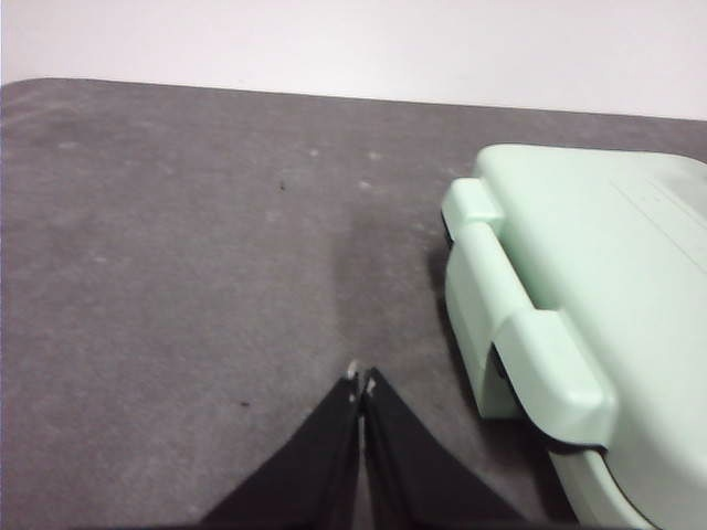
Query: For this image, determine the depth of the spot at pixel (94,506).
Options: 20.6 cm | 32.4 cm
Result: 20.6 cm
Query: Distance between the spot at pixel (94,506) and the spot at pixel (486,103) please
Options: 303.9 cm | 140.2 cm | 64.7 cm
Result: 64.7 cm
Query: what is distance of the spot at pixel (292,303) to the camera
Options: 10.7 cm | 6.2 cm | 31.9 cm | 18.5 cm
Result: 31.9 cm
